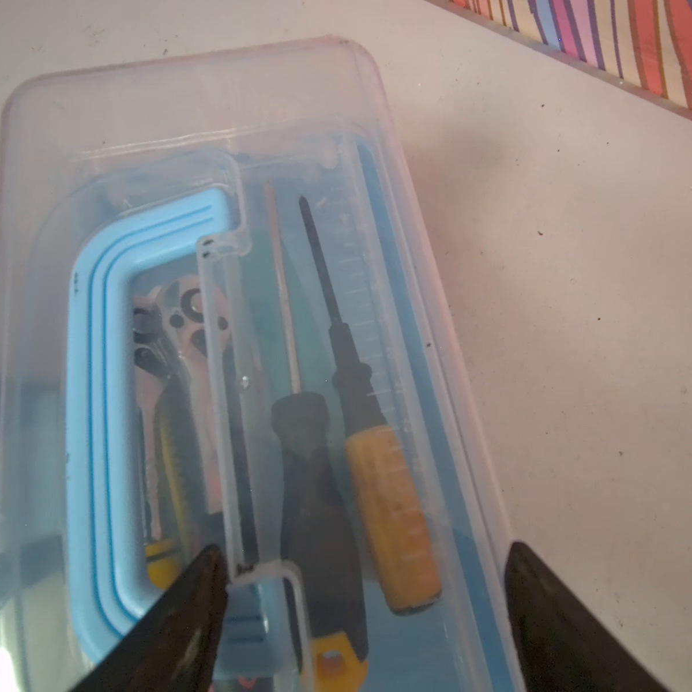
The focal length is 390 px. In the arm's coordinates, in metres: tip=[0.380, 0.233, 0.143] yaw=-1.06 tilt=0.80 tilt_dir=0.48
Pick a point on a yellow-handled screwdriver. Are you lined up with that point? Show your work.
Yellow-handled screwdriver: at (420, 587)
Where the gripper would land if it went straight down: (347, 523)
Error right in the image ≈ 0.022 m
Error up in the image ≈ -0.011 m
Image right, in the arm's axes = (cos(yaw), sin(yaw)) = (cos(-1.06), sin(-1.06)) = (0.489, -0.872)
Image up, in the arm's axes = (-sin(yaw), cos(yaw)) = (0.872, 0.489)
Move = error right × image right + error up × image up = 0.022 × (0.489, -0.872) + (-0.011) × (0.872, 0.489) = (0.001, -0.025) m
Target = tip + move = (0.380, 0.233) + (0.001, -0.025) = (0.381, 0.208) m
Distance to move = √(0.001² + (-0.025)²) = 0.025 m
Lined up (within 0.02 m)? 0.025 ≥ 0.02, so no
